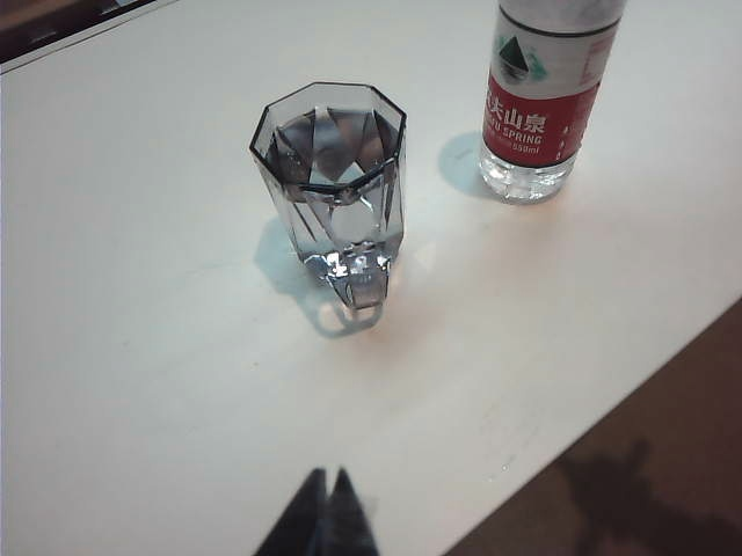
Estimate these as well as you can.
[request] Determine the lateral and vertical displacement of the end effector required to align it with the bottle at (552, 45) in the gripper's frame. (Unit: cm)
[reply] Right by 9.3 centimetres and up by 5.3 centimetres
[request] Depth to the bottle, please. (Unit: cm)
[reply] 26.6 centimetres
